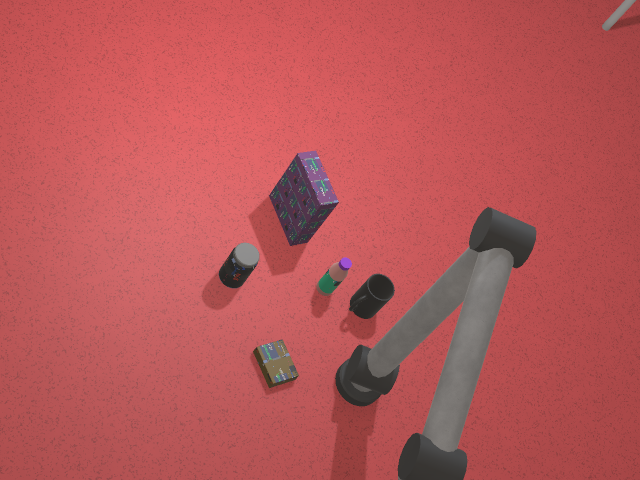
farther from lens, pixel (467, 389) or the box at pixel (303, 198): The box at pixel (303, 198)
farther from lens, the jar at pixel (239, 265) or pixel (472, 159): Pixel (472, 159)
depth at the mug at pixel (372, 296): 2.73 m
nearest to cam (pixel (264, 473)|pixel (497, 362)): Pixel (264, 473)
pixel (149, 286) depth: 2.62 m
